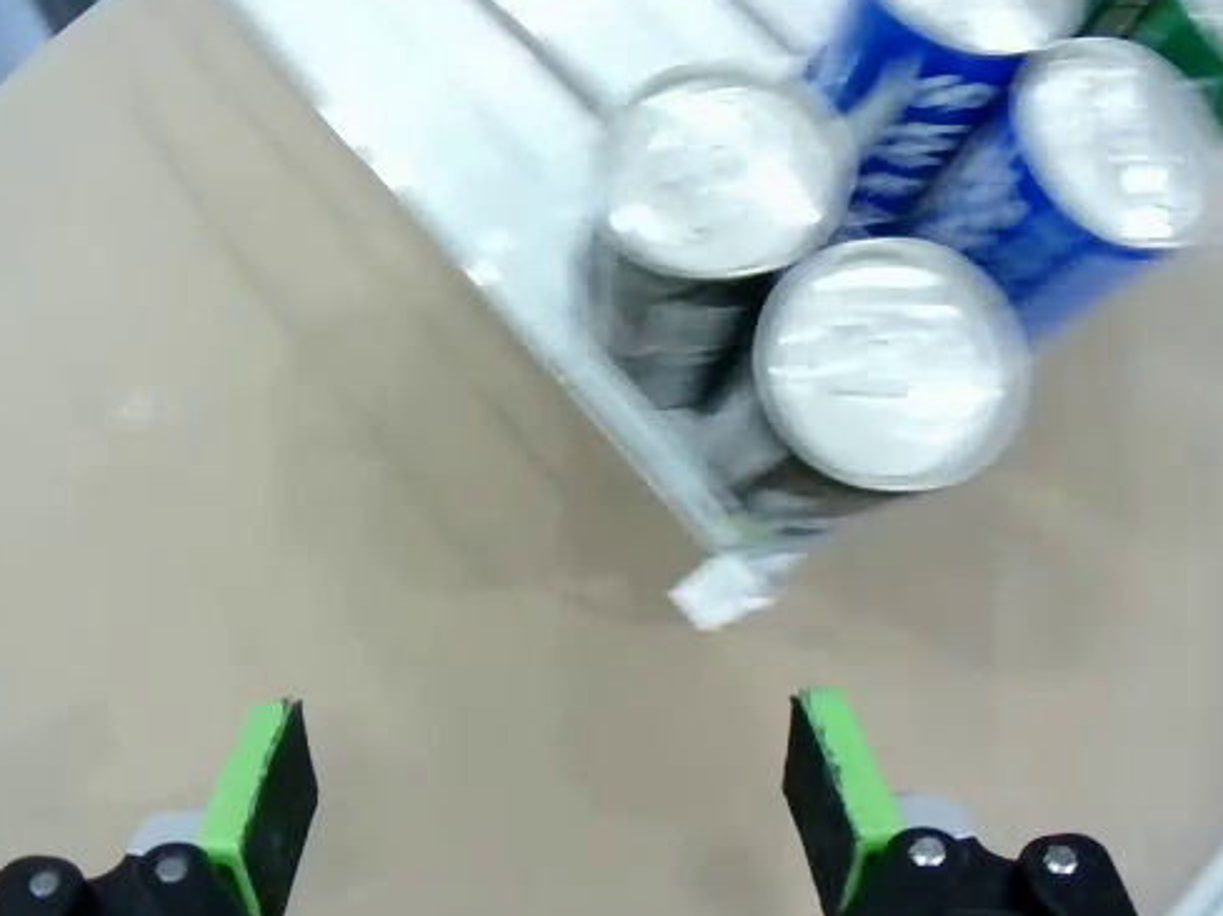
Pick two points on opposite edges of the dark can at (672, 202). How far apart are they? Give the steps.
True span ≈ 4.3 cm
Endpoints: (606, 152), (774, 278)
Span in the image = √((774 − 606)² + (278 − 152)²) = 210 px
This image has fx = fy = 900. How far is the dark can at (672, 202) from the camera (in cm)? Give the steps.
Distance = focal length × true span / span in the image = 900 × 4.3 / 210 = 18.4 cm
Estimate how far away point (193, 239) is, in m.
0.32
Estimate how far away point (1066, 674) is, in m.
0.28
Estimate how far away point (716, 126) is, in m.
0.18
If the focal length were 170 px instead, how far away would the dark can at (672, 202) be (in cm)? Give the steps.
Distance = focal length × true span / span in the image = 170 × 4.3 / 210 = 3.5 cm
